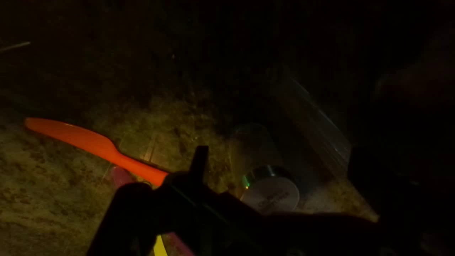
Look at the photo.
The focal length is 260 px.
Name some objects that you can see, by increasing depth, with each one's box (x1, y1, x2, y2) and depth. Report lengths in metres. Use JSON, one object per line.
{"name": "clear jar with metallic lid", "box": [229, 123, 300, 215], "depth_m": 0.181}
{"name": "orange plastic knife", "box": [25, 118, 168, 186], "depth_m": 0.253}

